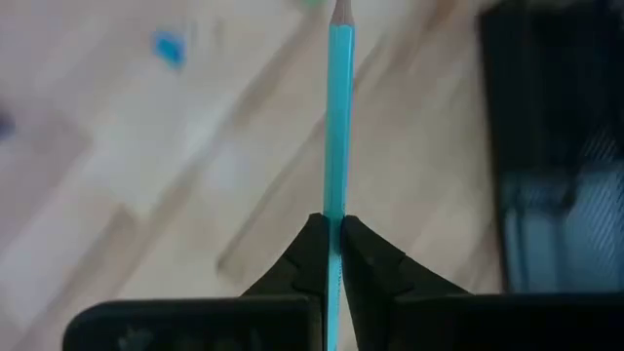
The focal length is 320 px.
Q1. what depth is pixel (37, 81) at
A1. 0.164 meters

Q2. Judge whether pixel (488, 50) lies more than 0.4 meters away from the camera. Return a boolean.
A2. false

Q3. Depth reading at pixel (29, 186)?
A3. 0.163 meters

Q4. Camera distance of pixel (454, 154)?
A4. 0.197 meters

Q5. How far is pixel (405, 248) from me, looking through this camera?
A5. 0.190 meters

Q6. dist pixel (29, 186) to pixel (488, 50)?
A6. 0.275 meters

